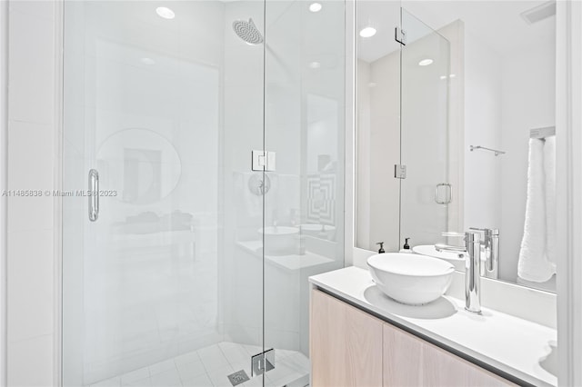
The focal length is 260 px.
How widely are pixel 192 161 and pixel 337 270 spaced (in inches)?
42.7

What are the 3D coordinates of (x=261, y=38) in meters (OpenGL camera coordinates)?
(-0.18, 0.92, -1.57)

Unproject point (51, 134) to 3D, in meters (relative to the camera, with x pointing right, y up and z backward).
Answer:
(-1.00, 0.24, -1.10)

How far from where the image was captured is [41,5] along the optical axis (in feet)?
3.54

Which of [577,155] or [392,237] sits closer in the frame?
[577,155]

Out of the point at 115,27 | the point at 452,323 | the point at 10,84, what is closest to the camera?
the point at 452,323

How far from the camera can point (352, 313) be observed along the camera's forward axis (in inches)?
41.9

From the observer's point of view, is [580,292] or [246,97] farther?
[246,97]

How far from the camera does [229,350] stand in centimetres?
154

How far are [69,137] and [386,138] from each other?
60.3 inches

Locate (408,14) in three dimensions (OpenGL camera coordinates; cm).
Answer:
(60, 92, -135)

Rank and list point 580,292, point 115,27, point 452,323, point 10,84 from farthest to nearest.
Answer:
1. point 115,27
2. point 10,84
3. point 452,323
4. point 580,292

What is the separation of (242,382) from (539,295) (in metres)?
1.39

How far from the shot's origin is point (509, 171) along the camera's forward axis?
0.99 metres

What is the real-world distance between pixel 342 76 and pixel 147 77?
3.66 feet

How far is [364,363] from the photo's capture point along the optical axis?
40.0 inches

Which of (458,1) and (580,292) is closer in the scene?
(580,292)

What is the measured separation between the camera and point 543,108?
2.98 ft

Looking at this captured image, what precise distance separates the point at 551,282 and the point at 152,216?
1760 mm

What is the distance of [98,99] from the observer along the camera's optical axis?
1.29m

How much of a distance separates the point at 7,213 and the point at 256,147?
1.09m

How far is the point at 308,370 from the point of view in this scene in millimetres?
1514

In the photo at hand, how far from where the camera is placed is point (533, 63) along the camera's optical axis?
937 mm
